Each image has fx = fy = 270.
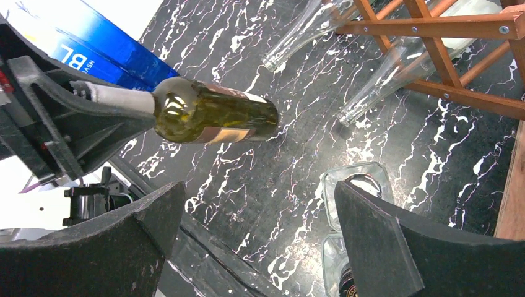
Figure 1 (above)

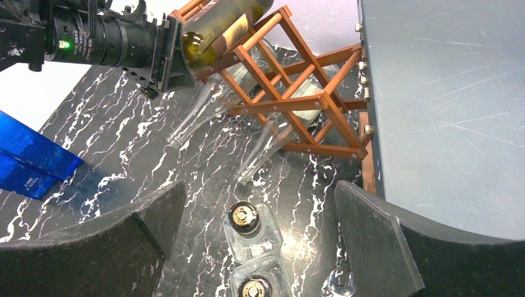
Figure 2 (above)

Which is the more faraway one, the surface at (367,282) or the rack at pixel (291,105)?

rack at pixel (291,105)

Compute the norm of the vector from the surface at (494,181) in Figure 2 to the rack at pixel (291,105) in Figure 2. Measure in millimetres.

261

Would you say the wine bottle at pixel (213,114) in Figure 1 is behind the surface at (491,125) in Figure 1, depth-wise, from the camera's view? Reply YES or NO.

NO

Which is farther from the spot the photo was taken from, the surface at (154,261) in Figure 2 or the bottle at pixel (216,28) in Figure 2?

bottle at pixel (216,28) in Figure 2

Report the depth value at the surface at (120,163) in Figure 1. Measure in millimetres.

616

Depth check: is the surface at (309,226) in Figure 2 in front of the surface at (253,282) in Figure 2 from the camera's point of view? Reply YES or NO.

NO

